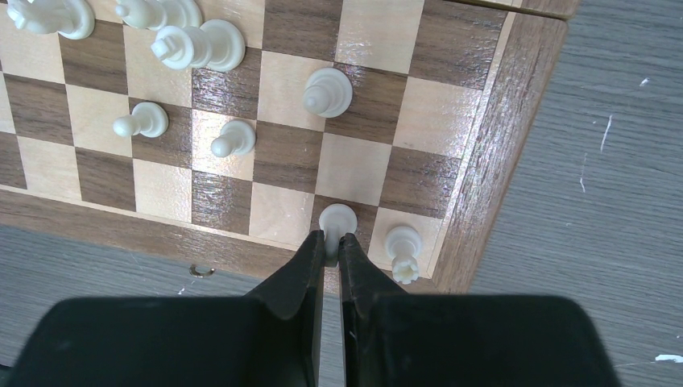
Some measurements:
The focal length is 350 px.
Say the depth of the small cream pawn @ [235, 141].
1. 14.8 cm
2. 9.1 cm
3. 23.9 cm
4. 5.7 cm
1.
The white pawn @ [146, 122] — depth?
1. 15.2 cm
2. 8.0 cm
1.
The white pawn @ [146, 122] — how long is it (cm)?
2.2 cm
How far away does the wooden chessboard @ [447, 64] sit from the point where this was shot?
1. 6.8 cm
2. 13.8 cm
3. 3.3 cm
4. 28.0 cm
2.
